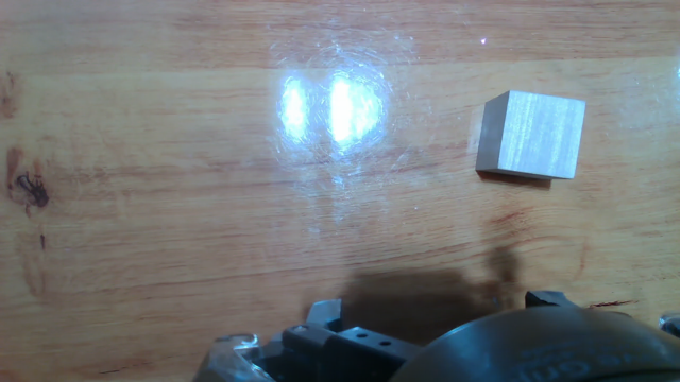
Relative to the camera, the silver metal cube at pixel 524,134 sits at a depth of 36.7 cm.
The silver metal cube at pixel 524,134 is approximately 7.7 cm in width.
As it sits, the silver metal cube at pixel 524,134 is 5.8 cm tall.
